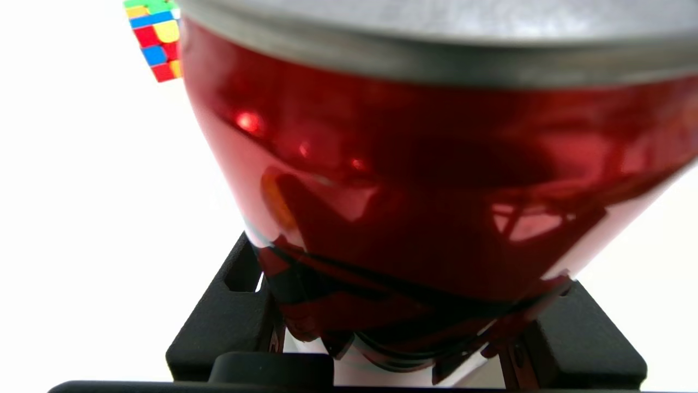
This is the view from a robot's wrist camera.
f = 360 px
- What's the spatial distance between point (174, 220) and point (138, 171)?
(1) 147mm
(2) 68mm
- (2)
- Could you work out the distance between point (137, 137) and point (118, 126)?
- 27mm.
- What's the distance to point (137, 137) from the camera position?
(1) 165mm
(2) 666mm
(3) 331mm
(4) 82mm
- (3)
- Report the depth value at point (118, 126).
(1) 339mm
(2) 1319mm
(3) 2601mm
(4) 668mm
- (1)
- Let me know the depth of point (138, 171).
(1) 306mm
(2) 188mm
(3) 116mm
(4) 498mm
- (1)
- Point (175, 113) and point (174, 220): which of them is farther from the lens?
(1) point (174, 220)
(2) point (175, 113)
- (2)
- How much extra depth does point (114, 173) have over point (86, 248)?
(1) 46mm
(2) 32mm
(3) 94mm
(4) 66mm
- (1)
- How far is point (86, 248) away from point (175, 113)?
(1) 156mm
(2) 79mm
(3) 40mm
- (1)
